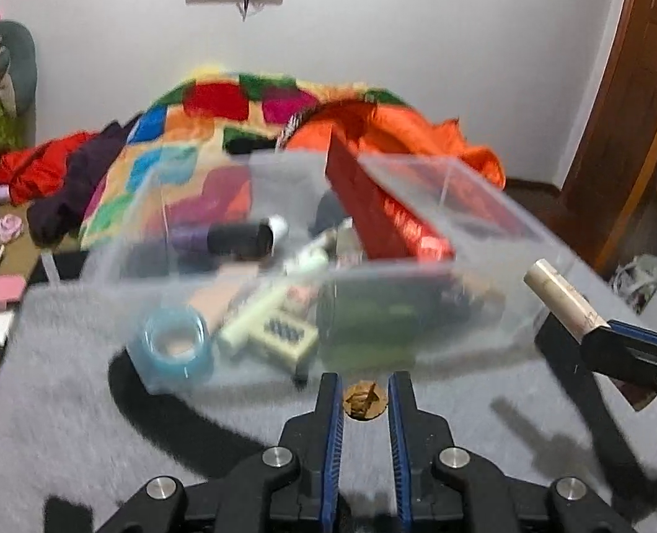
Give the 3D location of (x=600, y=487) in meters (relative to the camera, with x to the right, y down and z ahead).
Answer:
(0.146, 0.120, 0.141)

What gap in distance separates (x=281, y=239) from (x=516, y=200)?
7.235 ft

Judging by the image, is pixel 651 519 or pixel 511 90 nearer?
pixel 651 519

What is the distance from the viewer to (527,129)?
1975 mm

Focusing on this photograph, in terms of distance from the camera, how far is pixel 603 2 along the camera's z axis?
141.3 cm

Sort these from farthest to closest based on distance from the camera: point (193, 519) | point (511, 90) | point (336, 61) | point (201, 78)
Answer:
point (511, 90) > point (336, 61) > point (201, 78) > point (193, 519)

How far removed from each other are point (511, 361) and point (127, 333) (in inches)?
8.97

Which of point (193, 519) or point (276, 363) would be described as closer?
point (193, 519)

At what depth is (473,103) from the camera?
1.82 metres

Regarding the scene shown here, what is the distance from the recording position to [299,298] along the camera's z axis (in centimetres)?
16.9

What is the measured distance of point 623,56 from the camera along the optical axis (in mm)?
1466

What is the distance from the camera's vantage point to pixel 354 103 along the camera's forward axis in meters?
0.57

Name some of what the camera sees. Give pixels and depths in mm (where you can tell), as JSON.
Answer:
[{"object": "blue tape roll", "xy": [176, 343], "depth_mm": 170}, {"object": "clear plastic bin", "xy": [498, 315]}, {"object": "colourful quilt", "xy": [243, 112], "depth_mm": 798}, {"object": "red box", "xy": [392, 216], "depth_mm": 230}, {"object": "beige cosmetic tube", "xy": [560, 294], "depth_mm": 142}]

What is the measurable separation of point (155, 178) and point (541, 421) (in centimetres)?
30.6

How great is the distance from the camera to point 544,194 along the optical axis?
2269 millimetres

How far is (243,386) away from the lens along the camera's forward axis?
0.643 feet

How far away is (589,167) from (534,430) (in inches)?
94.15

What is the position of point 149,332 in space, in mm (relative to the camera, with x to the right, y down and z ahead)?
(-85, 29, 163)
